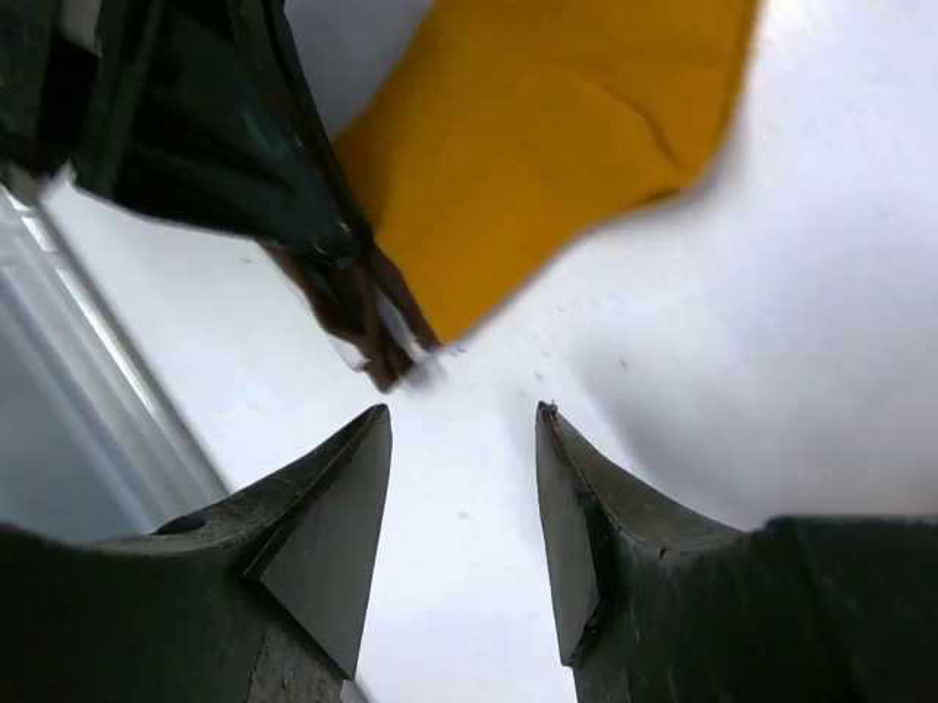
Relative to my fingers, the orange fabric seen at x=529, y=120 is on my right.
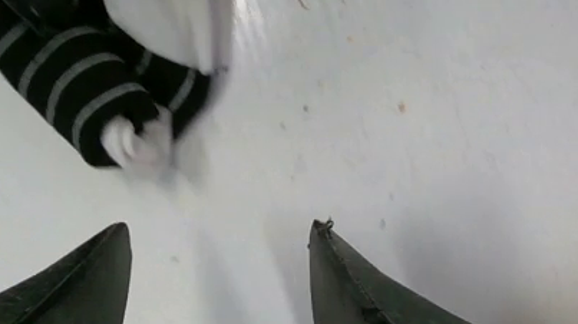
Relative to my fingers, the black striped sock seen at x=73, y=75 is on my left.
